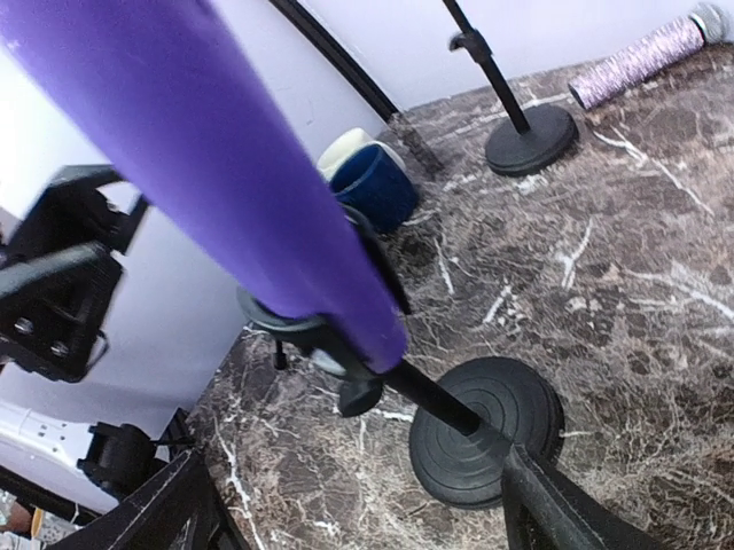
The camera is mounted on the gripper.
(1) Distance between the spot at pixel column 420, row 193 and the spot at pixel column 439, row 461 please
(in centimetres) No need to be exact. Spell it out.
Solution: thirty-five centimetres
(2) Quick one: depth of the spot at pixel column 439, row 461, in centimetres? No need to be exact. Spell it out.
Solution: twenty-four centimetres
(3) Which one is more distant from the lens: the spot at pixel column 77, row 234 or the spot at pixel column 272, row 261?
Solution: the spot at pixel column 77, row 234
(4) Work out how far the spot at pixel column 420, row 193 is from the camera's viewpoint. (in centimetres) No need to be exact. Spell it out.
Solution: fifty centimetres
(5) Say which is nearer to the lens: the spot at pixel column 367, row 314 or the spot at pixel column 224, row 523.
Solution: the spot at pixel column 367, row 314
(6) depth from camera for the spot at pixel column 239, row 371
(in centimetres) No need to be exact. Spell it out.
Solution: fifty-five centimetres
